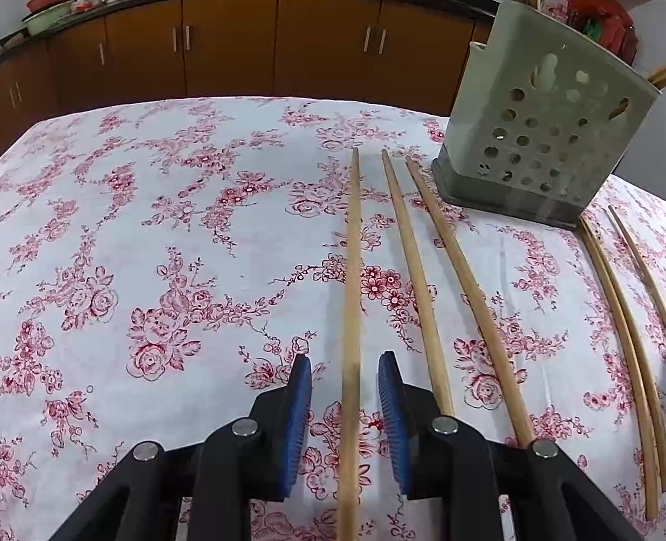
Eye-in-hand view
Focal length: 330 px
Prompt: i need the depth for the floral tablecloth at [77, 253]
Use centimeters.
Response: Approximately 15 cm.

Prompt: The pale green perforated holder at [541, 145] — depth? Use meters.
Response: I'd estimate 0.18 m.

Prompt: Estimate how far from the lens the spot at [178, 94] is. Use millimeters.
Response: About 1185 mm from the camera.

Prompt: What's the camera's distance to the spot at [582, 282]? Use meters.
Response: 0.18 m from the camera.

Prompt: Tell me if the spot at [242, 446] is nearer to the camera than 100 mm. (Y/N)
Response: Y

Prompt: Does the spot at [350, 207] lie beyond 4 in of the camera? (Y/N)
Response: Y

